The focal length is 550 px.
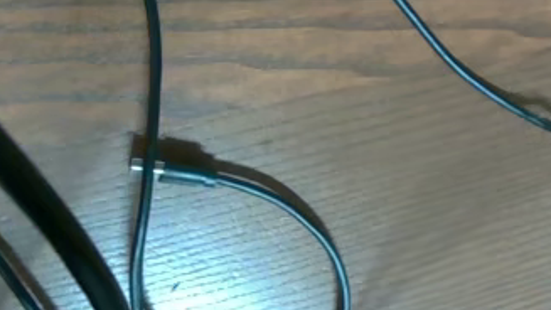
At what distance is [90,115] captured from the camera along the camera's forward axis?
0.719 feet

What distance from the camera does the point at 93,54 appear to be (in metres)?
0.22

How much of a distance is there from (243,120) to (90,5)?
0.08m

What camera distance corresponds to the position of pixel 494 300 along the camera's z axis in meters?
0.28

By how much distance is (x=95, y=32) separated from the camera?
0.21 m

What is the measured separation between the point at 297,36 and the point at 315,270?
10.7 cm

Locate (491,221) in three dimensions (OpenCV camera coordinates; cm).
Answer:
(11.0, 3.4, 27.7)

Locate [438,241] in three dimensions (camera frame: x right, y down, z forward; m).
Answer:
(0.081, 0.043, 0.270)

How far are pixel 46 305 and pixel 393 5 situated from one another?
0.646 feet

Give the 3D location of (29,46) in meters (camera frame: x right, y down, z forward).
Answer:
(-0.094, -0.042, 0.210)

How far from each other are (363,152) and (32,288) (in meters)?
0.15

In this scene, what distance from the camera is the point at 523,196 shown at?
279 millimetres

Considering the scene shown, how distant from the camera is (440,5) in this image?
0.25 m

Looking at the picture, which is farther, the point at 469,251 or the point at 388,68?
the point at 469,251

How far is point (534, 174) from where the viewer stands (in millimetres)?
279

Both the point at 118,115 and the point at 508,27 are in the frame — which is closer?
the point at 118,115

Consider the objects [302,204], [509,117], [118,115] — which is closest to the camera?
[118,115]

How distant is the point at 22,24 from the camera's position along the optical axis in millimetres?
208

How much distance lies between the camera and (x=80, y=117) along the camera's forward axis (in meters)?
0.22

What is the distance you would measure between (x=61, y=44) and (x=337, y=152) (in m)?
0.12

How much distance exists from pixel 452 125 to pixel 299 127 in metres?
0.08

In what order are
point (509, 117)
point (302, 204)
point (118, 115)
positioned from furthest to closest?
point (509, 117) → point (302, 204) → point (118, 115)

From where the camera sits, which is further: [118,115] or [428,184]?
[428,184]
